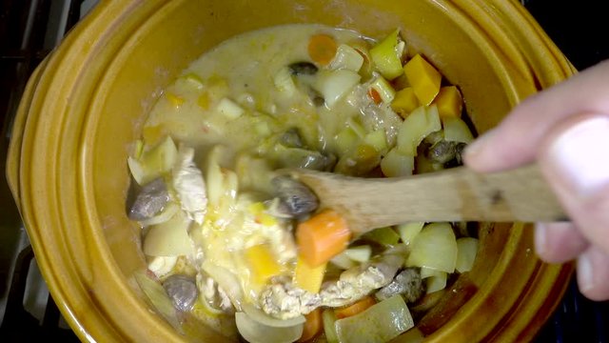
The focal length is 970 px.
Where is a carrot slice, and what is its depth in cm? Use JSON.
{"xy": [322, 237], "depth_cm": 47.4}
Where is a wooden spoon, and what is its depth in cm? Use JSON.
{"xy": [435, 197], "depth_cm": 40.9}
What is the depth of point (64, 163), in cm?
45.8
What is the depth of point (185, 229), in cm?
51.1
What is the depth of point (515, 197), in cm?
36.9
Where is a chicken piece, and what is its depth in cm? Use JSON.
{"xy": [330, 292], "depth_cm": 50.1}
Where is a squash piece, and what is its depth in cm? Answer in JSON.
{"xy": [422, 79], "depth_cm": 52.7}
